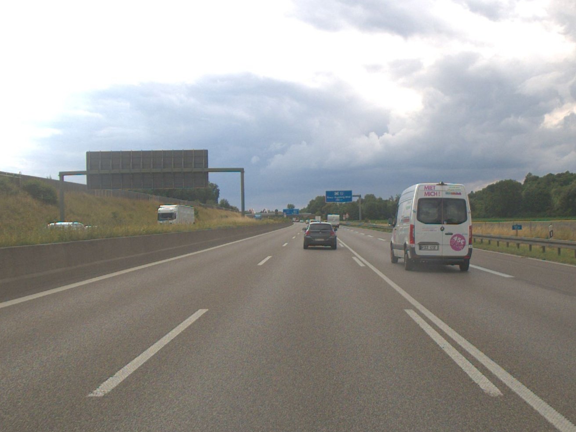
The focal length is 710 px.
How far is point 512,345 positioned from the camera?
857cm

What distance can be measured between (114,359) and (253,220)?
68.0 meters

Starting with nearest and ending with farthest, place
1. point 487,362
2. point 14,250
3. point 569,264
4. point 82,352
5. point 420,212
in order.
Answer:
1. point 487,362
2. point 82,352
3. point 14,250
4. point 420,212
5. point 569,264

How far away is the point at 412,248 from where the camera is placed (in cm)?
2185

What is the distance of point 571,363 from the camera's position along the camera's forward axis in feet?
24.8

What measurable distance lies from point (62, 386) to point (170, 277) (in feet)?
39.9

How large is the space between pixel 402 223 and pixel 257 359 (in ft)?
54.1

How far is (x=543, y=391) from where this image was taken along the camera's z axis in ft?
20.7

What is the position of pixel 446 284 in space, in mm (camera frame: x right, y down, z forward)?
(3824, 1589, 16951)

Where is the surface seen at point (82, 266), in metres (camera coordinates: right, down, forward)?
(-5.44, 1.28, 19.23)

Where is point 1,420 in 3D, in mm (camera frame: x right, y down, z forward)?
(-2177, 1487, 5559)

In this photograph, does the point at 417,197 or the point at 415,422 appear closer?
the point at 415,422

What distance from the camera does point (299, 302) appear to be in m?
13.4

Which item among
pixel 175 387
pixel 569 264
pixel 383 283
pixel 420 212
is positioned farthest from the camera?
pixel 569 264

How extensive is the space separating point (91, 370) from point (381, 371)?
2.93 meters

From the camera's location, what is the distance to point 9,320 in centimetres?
1106

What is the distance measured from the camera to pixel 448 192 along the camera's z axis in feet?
67.3

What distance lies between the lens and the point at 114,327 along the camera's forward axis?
33.7 feet

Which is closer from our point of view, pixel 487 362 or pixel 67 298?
pixel 487 362

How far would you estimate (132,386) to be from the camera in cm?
664

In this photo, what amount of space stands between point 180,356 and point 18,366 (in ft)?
5.51

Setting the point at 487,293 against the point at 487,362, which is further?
the point at 487,293

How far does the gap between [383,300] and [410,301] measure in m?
0.54
